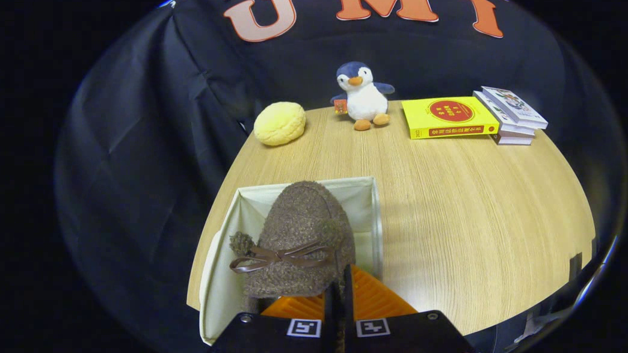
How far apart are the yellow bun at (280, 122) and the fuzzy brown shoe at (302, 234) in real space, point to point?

47.1 cm

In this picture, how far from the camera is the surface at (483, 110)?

37.6 cm

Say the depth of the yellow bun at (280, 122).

54.0 cm

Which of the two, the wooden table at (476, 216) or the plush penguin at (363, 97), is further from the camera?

the plush penguin

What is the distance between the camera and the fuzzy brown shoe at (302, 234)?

13.4 cm

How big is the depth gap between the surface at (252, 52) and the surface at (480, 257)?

44.0 cm

